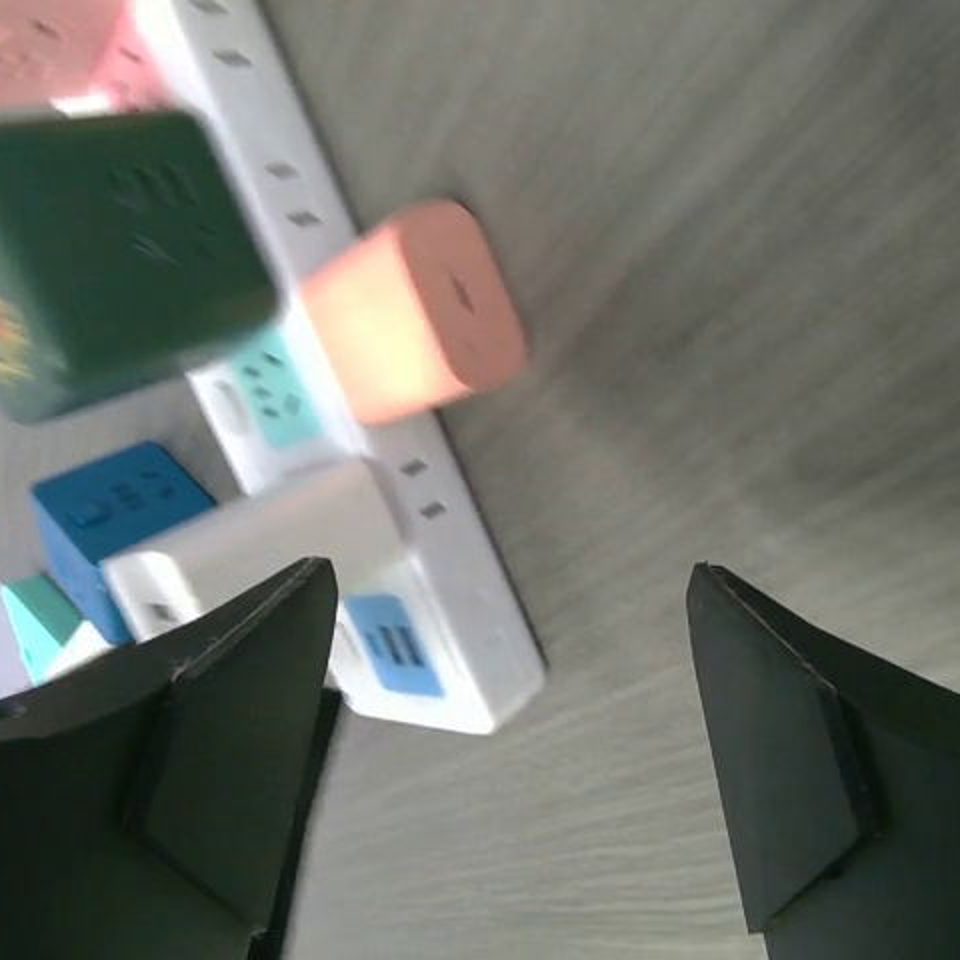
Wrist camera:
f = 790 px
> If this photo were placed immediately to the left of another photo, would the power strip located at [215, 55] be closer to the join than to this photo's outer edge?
No.
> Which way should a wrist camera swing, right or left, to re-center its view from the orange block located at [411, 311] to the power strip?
Left.
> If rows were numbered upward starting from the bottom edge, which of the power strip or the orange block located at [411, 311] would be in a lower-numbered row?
The orange block.
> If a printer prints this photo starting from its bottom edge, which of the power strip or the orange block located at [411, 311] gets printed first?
The orange block.
